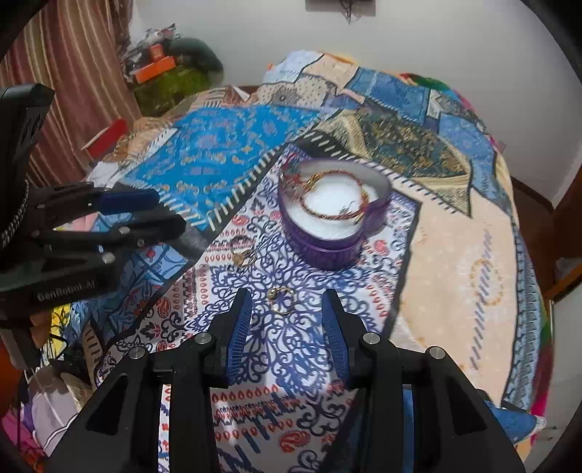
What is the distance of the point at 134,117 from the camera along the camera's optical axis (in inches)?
50.81

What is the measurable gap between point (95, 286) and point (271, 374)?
109mm

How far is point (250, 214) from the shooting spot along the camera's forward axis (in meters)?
0.22

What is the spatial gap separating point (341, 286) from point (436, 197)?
0.576 feet

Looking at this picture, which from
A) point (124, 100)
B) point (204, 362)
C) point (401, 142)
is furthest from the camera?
point (124, 100)

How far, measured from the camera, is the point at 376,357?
0.06 m

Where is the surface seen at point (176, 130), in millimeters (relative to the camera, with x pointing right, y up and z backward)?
(-185, 192, -327)

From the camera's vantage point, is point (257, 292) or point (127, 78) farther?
point (127, 78)

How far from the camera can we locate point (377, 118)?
260mm

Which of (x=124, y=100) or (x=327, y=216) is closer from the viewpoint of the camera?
(x=327, y=216)

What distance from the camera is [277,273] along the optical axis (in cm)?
16.6

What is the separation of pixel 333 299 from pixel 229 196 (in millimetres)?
160

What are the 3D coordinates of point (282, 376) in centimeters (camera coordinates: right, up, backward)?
(-0.1, -8.2, -11.9)

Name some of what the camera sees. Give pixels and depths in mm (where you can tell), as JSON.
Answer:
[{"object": "striped curtain", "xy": [73, 73]}, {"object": "round purple jewelry box", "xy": [330, 258], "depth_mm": 153}]

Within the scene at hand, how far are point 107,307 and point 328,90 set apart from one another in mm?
657

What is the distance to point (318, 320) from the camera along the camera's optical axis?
0.14 metres

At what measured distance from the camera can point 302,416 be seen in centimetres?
9.9

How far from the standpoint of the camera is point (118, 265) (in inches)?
3.66
